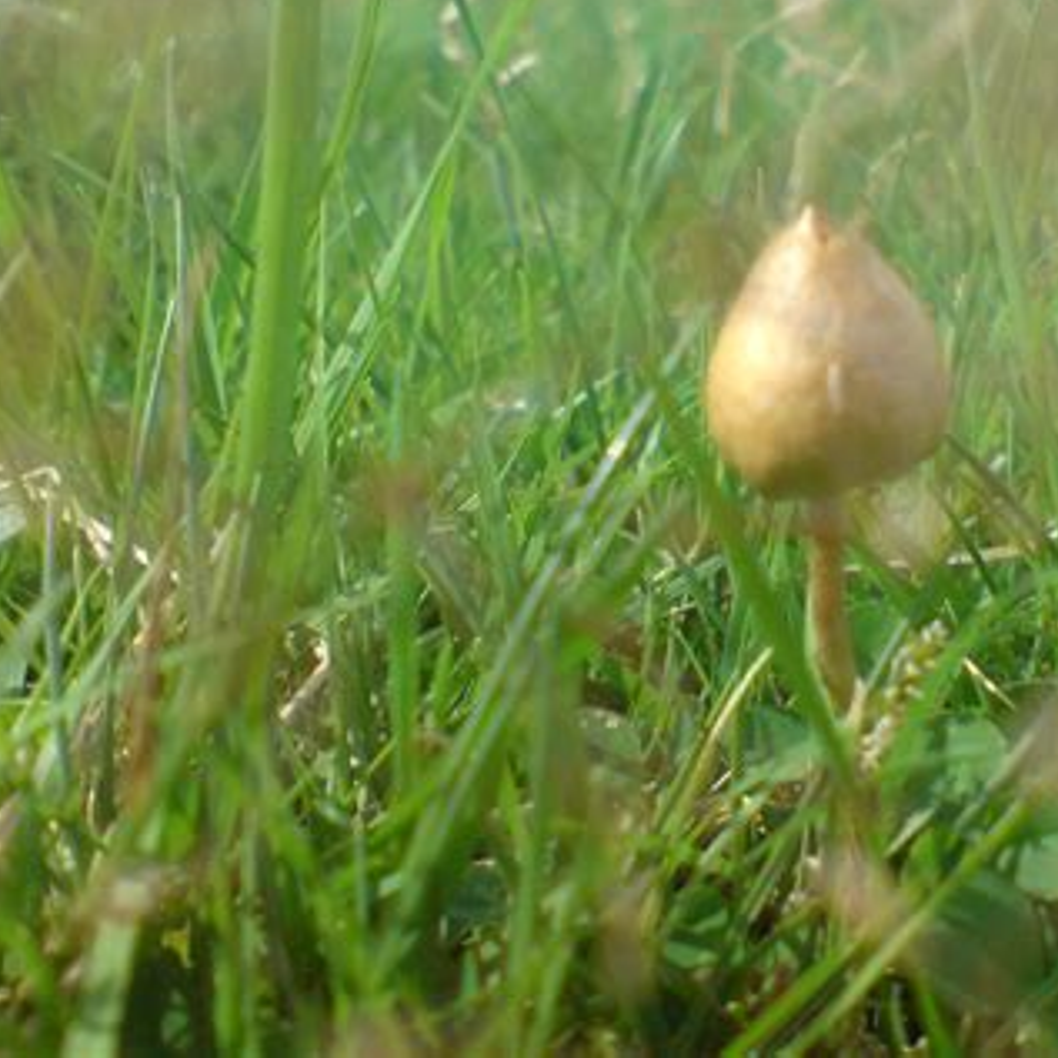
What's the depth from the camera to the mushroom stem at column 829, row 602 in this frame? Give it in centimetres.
12.5
